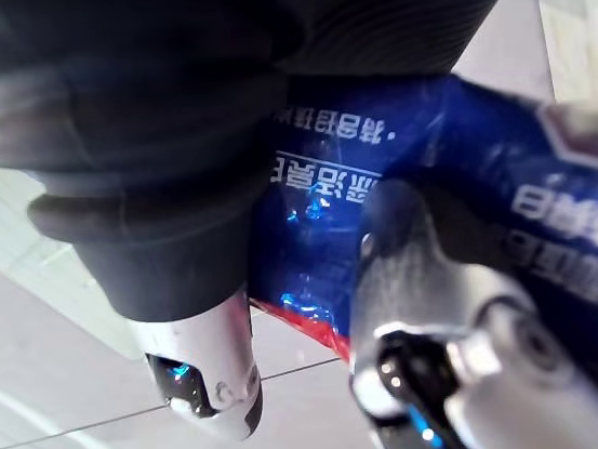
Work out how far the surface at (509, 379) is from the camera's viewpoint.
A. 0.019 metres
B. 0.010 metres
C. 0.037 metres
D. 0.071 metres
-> C
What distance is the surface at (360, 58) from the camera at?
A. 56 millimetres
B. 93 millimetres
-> B
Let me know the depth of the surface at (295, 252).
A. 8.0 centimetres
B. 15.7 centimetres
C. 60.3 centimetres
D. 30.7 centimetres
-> A
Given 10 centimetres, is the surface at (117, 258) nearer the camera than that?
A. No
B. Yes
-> B
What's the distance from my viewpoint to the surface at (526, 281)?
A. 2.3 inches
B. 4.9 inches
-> A
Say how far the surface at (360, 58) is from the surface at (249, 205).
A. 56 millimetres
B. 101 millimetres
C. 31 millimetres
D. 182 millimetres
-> A
